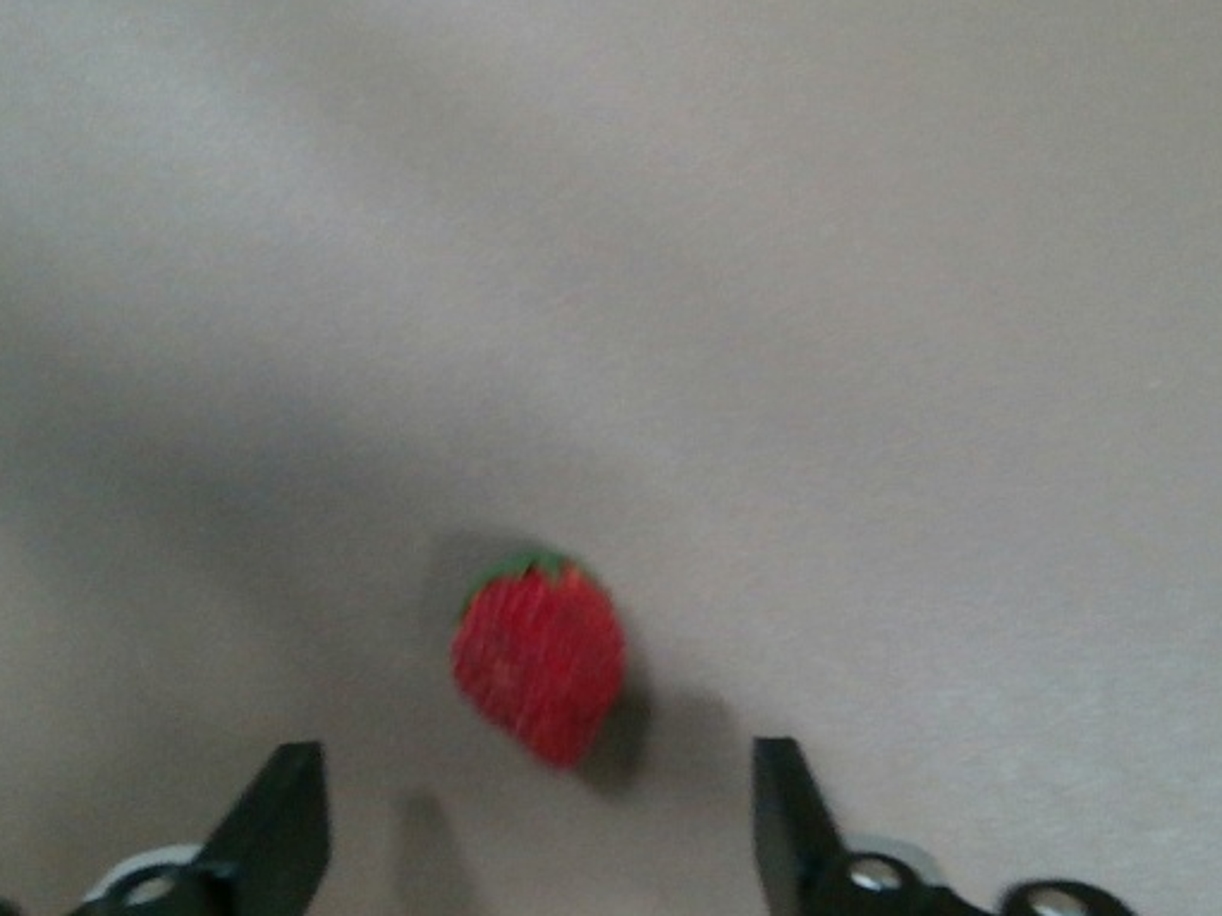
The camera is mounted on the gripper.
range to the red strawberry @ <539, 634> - 16.8 centimetres.
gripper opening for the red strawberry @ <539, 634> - 3.3 centimetres.
